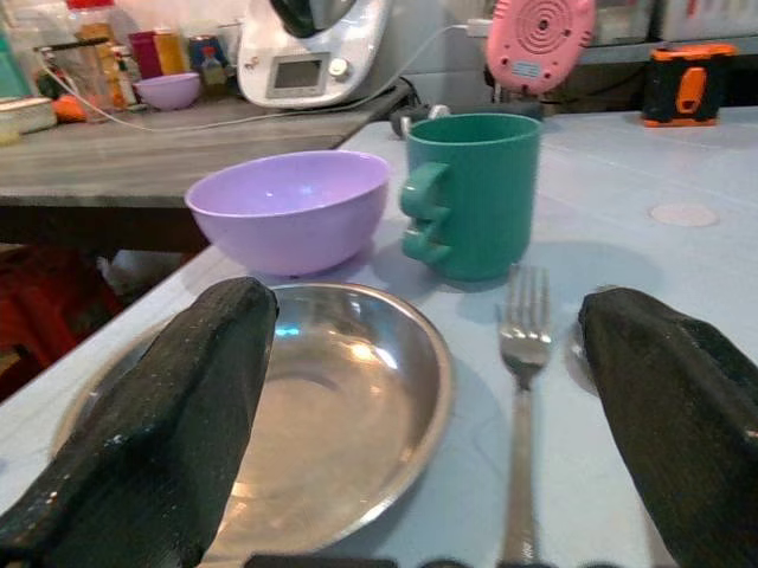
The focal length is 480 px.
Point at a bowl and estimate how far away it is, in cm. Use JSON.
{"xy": [296, 213], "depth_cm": 27.0}
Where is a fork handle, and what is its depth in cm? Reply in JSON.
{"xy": [519, 549], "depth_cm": 16.1}
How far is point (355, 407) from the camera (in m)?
0.221
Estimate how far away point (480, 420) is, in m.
0.210
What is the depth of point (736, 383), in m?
0.064
